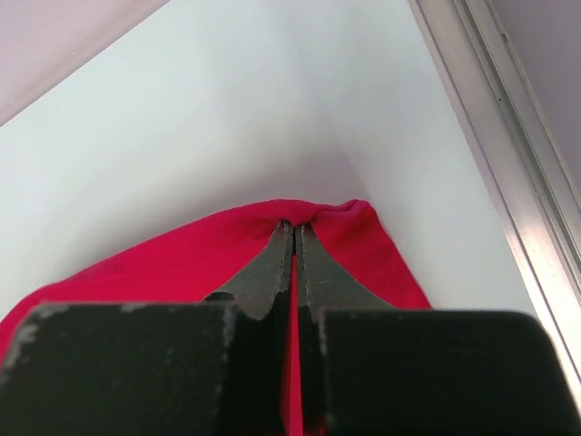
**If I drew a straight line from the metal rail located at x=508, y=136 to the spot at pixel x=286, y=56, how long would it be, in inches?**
5.5

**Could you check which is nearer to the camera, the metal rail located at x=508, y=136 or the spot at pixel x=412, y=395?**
spot at pixel x=412, y=395

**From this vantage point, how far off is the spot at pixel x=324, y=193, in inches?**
8.5

